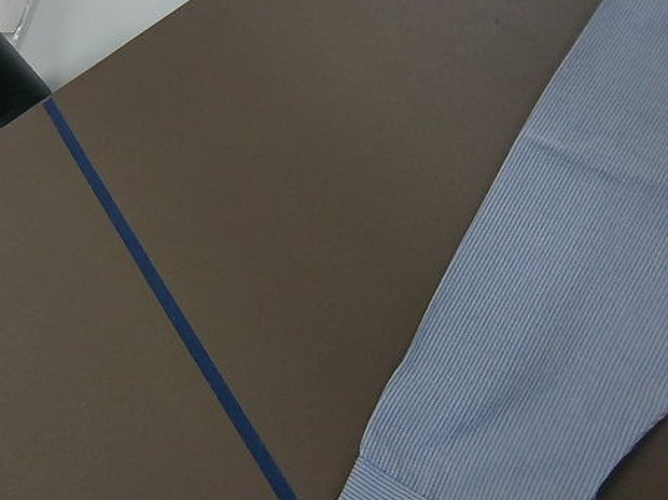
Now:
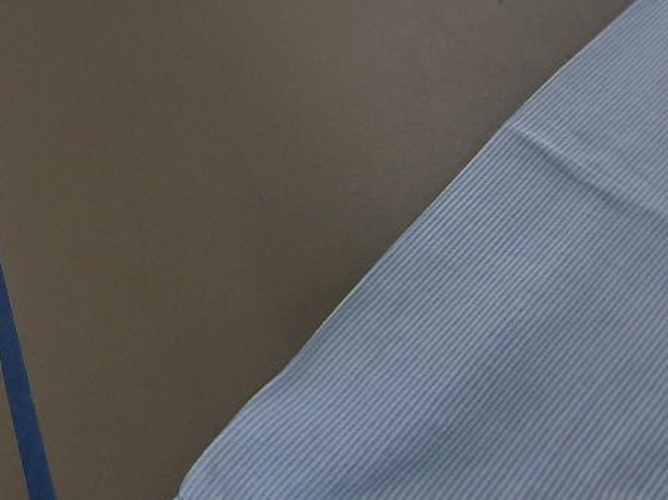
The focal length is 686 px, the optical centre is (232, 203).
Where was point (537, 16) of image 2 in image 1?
[528, 29]
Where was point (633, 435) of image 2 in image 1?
[650, 348]
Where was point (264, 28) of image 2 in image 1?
[320, 95]
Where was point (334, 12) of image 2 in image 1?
[369, 67]
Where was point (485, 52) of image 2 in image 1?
[493, 72]
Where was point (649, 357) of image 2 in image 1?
[654, 290]
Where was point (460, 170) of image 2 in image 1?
[494, 178]
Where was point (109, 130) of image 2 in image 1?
[232, 209]
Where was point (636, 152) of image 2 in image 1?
[623, 132]
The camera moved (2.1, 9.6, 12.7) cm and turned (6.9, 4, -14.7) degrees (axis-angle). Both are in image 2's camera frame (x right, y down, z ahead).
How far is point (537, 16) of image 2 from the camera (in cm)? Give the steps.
Match in image 1: (528, 29)
Lens distortion: small
Without the rotation = (528, 29) rotated by (-6.9, -4, 14.7) degrees = (491, 188)
Shift in y = 188 - 16 = 172 px
Pixels from centre = 188 - 203 = -15 px
Depth = (focal length * move down - pixels from centre * move ahead) / shift = (686 * 9.6 - (-15) * 12.7) / 172 = (6585.6 - (-190.5)) / 172 = 6776.1 / 172 = 39.4 cm
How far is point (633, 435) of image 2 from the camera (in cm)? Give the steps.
Match in image 1: (650, 348)
Lens distortion: small
Without the rotation = (650, 348) rotated by (-6.9, -4, 14.7) degrees = (543, 526)
Shift in y = 526 - 435 = 91 px
Pixels from centre = 526 - 203 = 323 px
Depth = (focal length * move down - pixels from centre * move ahead) / shift = (686 * 9.6 - 323 * 12.7) / 91 = (6585.6 - 4102.1) / 91 = 2483.5 / 91 = 27.3 cm
